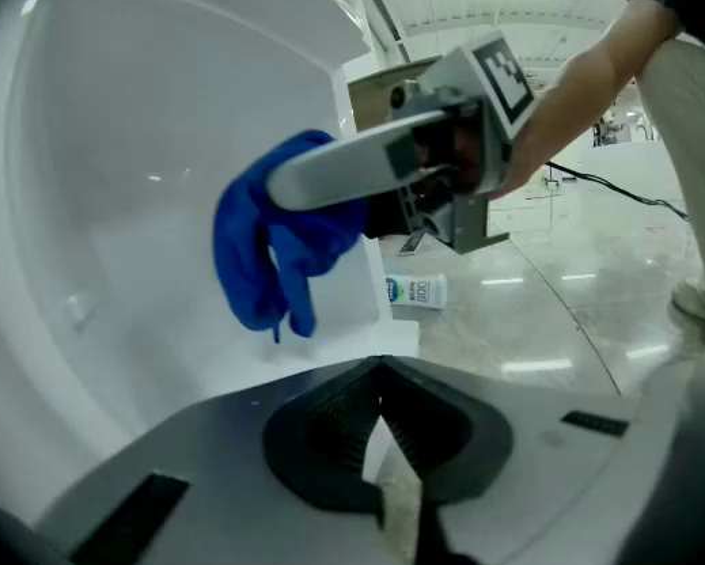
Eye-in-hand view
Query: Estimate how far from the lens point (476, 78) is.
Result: about 6.6 cm
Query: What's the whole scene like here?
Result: A wide-angle view looks out over a gripper's dark jaws toward a second gripper, which a person is holding along with something blue and soft. A big glossy white surface curves around the left side, while a shiny floor with a white container lying on it stretches away on the right. The setting looks like a bright, open indoor space with a high white ceiling.
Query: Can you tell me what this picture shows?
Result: A person's hand works a hand-held gripper that is holding a blue cloth-like item beside a large, smooth white surface, seen from another gripper's camera.
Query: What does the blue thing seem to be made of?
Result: It looks like soft fabric.
